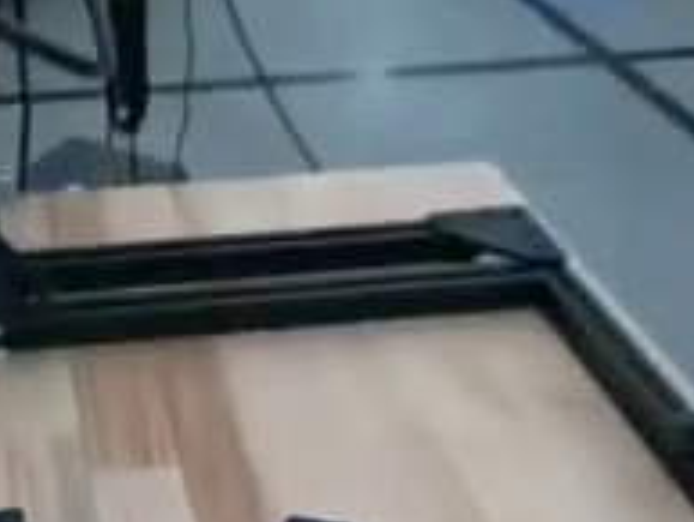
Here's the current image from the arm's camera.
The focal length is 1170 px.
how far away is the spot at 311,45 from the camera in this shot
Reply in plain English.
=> I'd estimate 345.0cm.
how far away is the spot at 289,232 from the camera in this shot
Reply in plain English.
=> I'd estimate 72.0cm.
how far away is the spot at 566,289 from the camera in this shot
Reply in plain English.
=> I'd estimate 69.6cm.
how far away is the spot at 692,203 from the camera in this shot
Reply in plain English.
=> I'd estimate 279.5cm.
